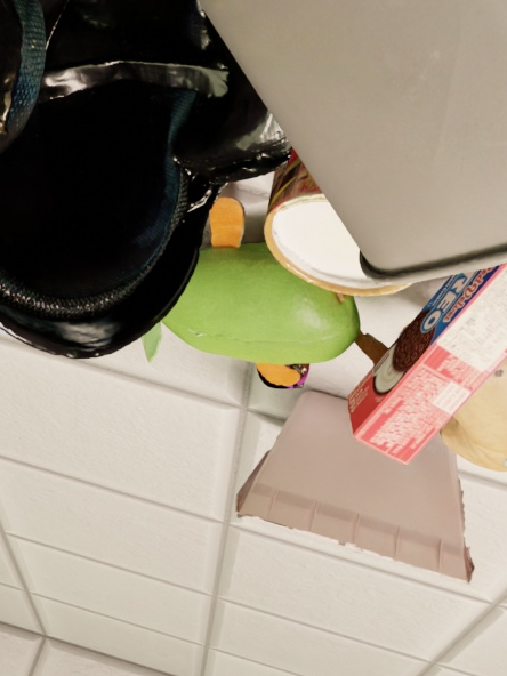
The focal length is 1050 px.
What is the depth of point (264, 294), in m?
0.84
